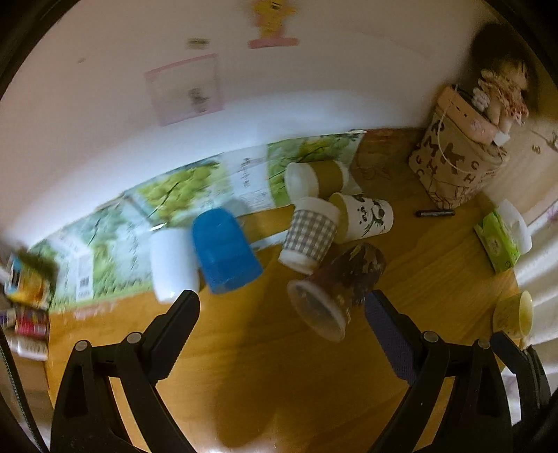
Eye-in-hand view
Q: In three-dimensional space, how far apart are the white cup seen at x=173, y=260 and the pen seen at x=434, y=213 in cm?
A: 44.6 centimeters
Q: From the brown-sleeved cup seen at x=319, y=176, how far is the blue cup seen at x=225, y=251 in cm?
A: 16.5 centimeters
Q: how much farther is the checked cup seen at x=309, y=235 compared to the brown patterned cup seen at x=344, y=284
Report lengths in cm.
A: 4.4 centimeters
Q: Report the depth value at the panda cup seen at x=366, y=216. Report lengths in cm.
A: 26.8 centimeters
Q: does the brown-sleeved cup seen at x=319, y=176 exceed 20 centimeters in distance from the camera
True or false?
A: true
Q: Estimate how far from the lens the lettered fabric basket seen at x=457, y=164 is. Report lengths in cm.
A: 26.3 centimeters
